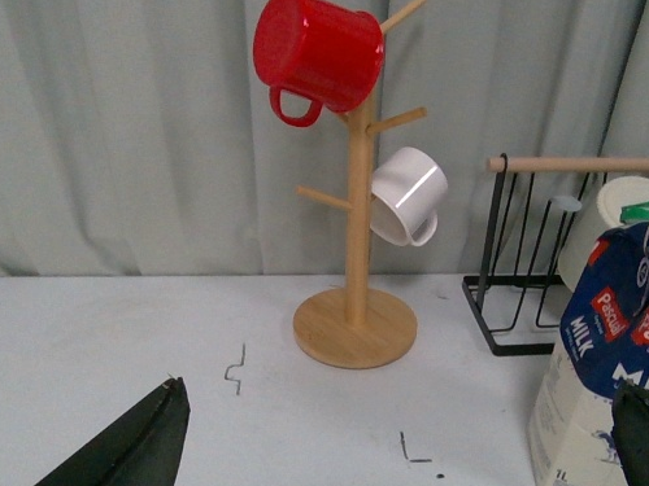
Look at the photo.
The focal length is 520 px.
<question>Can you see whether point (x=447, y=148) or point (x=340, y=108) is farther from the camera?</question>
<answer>point (x=447, y=148)</answer>
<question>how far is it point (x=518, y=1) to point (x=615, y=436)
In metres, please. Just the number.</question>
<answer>0.463</answer>
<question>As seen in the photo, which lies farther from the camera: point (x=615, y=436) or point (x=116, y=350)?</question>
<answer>point (x=116, y=350)</answer>
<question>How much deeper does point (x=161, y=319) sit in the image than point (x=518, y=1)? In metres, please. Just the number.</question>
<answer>0.088</answer>
